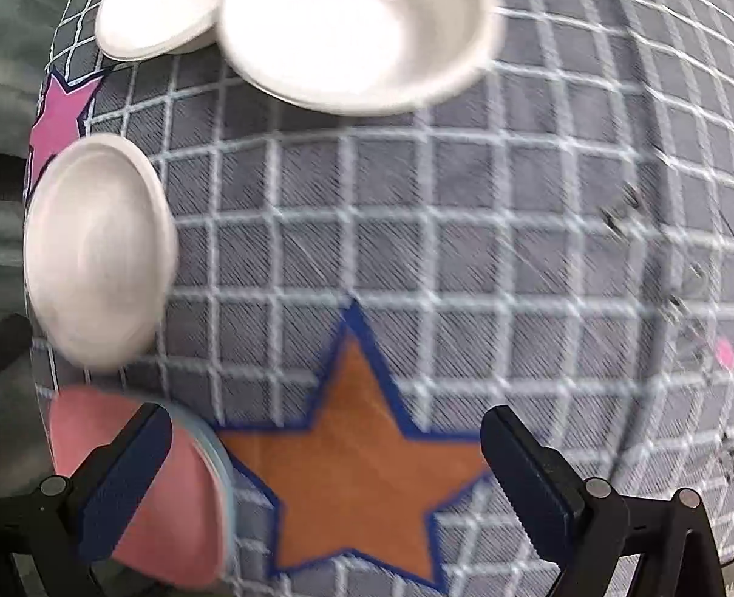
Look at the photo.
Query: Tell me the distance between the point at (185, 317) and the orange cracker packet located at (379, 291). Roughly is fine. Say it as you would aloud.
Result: orange cracker packet not visible
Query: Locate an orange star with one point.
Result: (356, 467)
